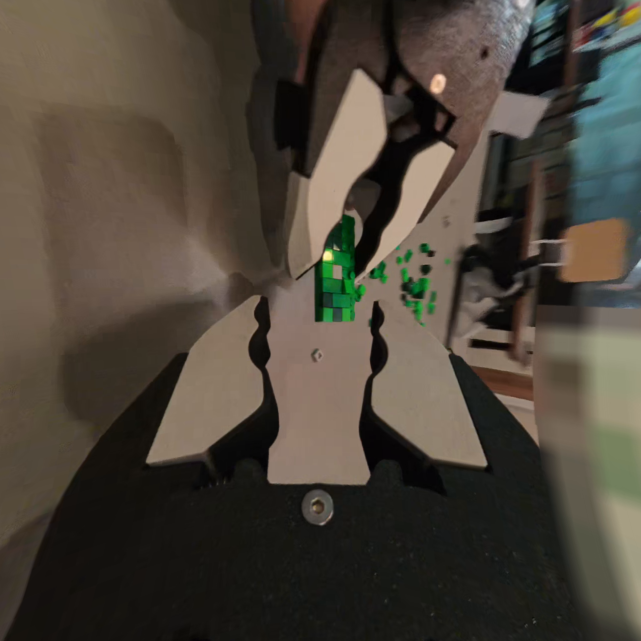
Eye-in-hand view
Input: The point at (455, 400) further away than the point at (340, 262)?
Output: No.
Input: Is the point at (355, 589) or the point at (74, 443) the nearer one?
Output: point at (355, 589)
Input: What's the camera's distance to the point at (94, 189), in millimetres? Digits only.
Output: 107
Input: Is the point at (251, 264) less than 300 millimetres out from the lens?
Output: Yes.
